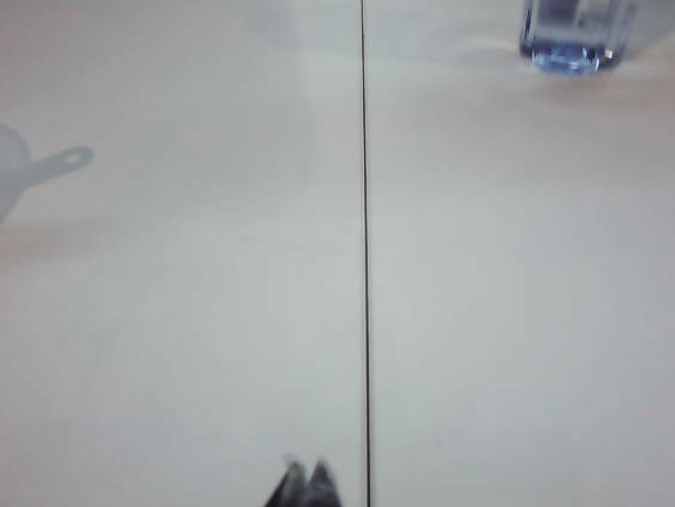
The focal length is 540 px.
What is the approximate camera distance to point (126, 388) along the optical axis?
0.197 m

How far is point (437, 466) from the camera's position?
169mm

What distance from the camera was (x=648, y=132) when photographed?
273 mm

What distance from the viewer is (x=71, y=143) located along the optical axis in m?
0.308

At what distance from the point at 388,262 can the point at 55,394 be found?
135 millimetres

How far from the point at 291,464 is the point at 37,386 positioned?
0.100 meters

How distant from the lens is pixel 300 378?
0.194 metres

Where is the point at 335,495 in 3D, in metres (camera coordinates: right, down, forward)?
(-0.001, 0.074, 0.165)

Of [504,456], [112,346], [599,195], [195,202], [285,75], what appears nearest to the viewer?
[504,456]

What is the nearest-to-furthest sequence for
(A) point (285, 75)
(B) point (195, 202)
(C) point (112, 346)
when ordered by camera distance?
(C) point (112, 346) → (B) point (195, 202) → (A) point (285, 75)

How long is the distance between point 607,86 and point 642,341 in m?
0.173

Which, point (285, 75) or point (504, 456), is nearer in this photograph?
point (504, 456)

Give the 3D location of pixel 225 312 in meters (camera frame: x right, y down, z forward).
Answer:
(-0.044, 0.024, 0.217)

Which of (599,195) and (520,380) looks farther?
(599,195)

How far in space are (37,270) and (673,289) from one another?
26.5 cm

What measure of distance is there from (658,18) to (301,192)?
278 mm

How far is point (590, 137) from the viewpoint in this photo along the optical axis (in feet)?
0.899

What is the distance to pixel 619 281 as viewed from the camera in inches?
8.32

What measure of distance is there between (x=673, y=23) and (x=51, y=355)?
403mm

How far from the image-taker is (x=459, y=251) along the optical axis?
0.752ft

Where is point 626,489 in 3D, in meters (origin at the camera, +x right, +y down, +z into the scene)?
(0.087, 0.071, 0.159)

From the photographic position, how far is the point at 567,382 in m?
0.184
